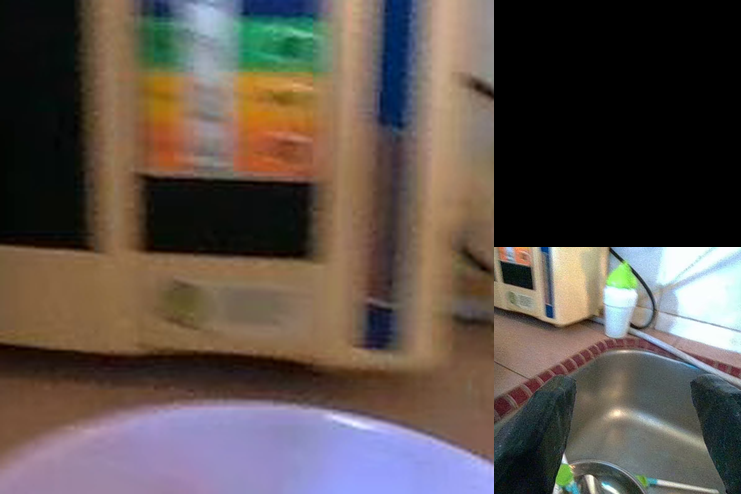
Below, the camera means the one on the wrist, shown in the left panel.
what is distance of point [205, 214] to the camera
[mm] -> ~384 mm.
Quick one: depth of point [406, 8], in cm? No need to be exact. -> ~36 cm.
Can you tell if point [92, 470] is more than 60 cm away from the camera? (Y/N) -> N.
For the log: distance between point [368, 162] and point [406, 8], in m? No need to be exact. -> ~0.06 m.
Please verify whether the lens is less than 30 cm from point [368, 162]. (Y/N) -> N.
